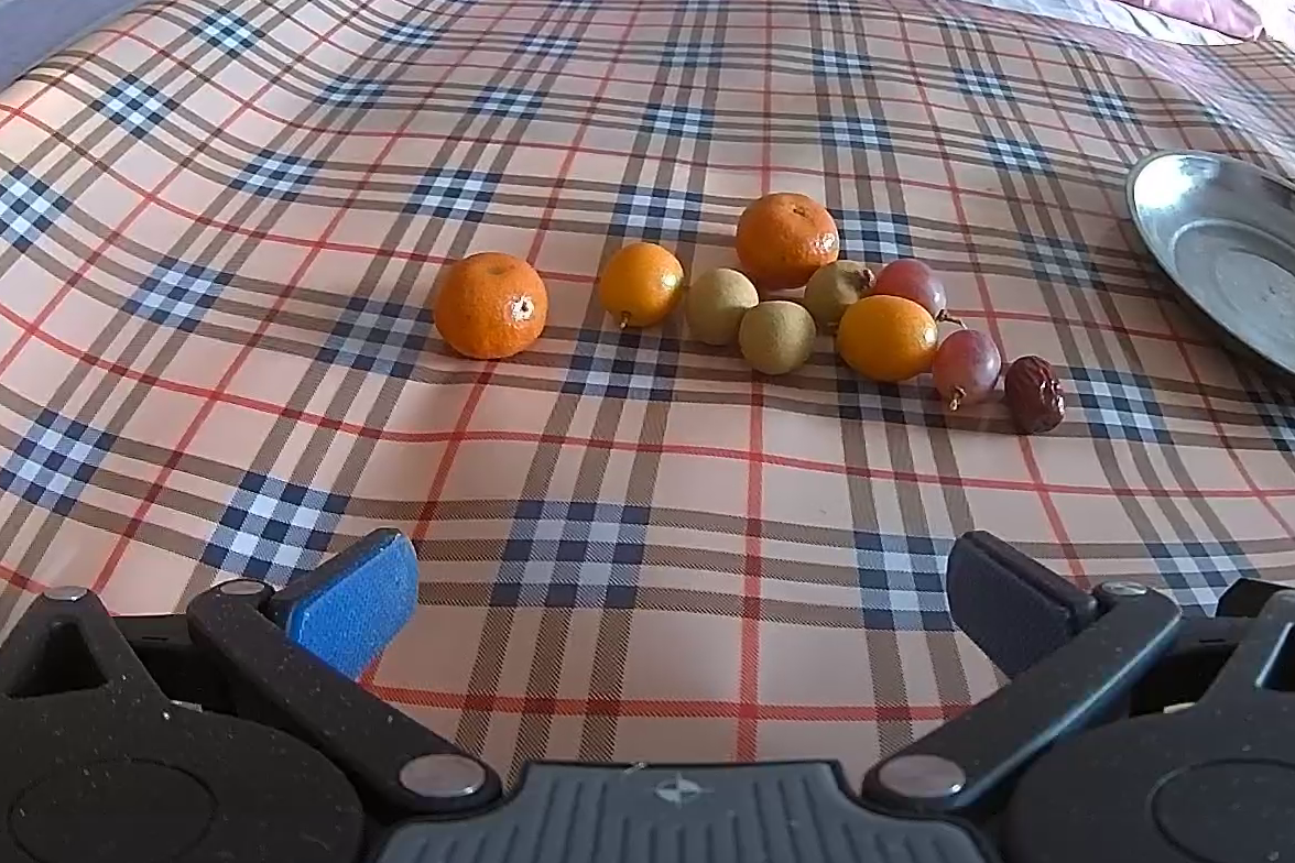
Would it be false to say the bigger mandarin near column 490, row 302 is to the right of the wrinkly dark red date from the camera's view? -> yes
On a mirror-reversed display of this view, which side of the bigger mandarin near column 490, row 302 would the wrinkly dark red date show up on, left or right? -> left
